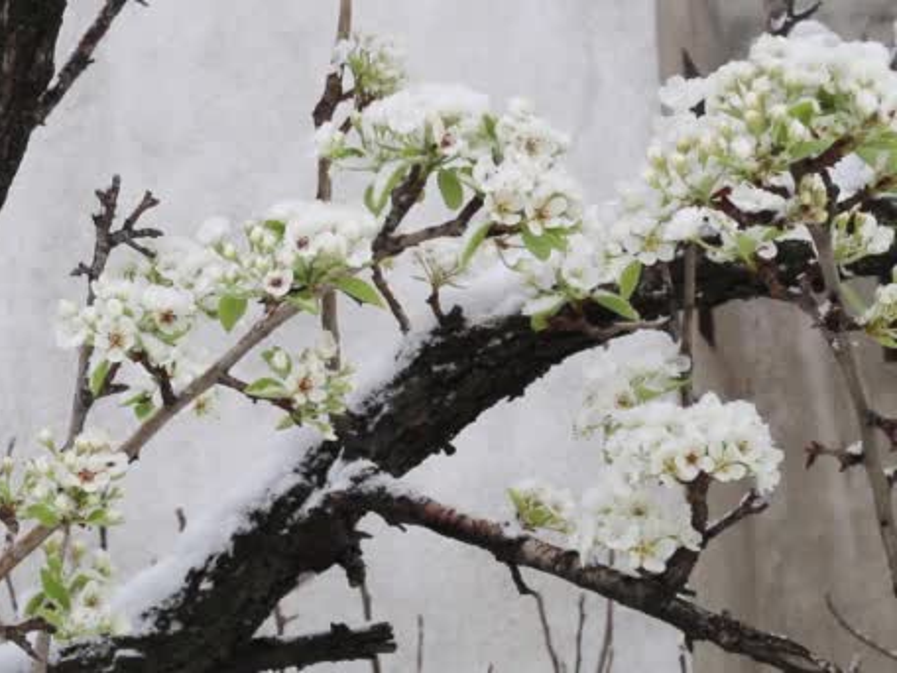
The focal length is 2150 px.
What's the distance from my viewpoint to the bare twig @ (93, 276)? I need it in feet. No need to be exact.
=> ~7 ft
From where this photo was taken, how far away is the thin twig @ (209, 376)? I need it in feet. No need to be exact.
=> ~5 ft
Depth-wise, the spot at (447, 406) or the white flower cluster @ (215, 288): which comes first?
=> The white flower cluster @ (215, 288)
